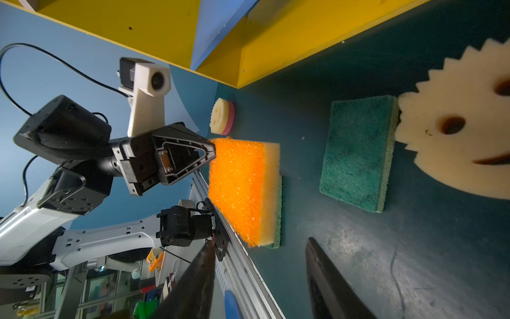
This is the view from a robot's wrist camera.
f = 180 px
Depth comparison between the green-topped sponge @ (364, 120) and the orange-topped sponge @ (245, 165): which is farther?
The green-topped sponge is further.
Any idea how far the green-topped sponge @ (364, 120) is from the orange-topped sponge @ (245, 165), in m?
Roughly 0.151 m.
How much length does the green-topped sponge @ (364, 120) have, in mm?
Around 113 mm, longest side.
